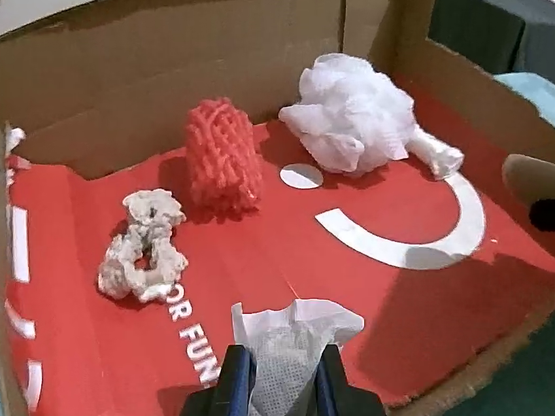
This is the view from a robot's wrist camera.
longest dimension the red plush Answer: 7.6 cm
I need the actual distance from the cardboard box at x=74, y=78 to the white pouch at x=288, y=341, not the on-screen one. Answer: 23.2 cm
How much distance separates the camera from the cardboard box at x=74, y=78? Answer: 22.9 cm
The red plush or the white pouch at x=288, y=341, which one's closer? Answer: the white pouch
